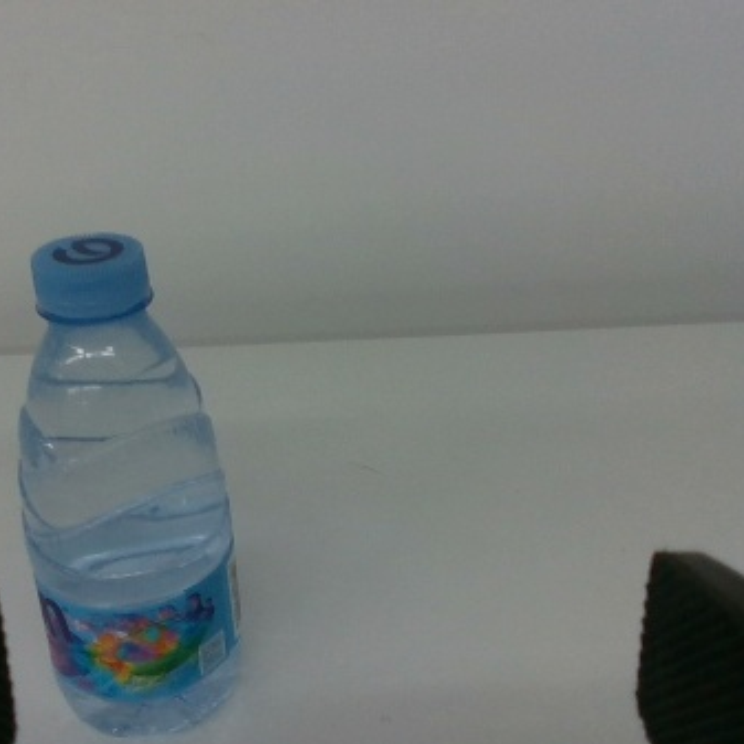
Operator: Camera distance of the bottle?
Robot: 29.2 centimetres
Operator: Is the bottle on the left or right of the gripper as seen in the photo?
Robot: Left
